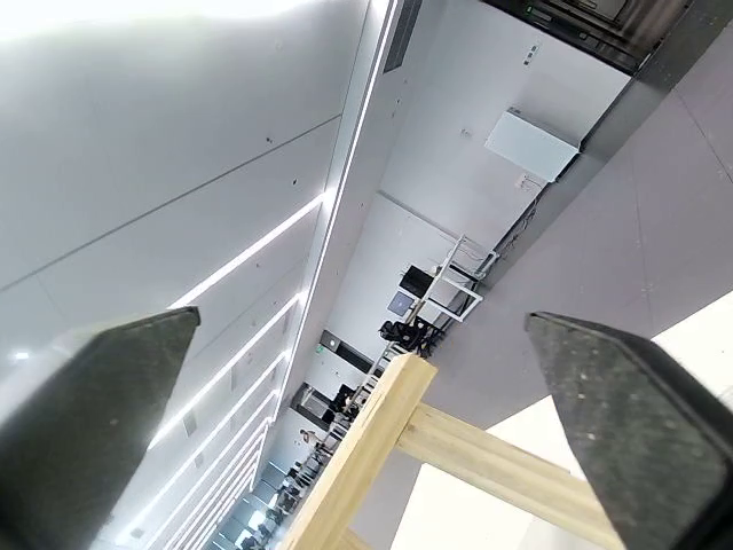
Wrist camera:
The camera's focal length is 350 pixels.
Along the camera's viewing axis, point (361,422) is 0.232 m out.
Comparing point (672,338) with point (184,40), the nearer to the camera is point (672,338).
Taking depth into account, point (361,422) and point (576,490) are 0.138 m apart.
In terms of distance to the camera, between point (159,118) and point (576,490) the larger belongs to point (159,118).
The z-distance from the camera to point (32,395) is 0.058 m.
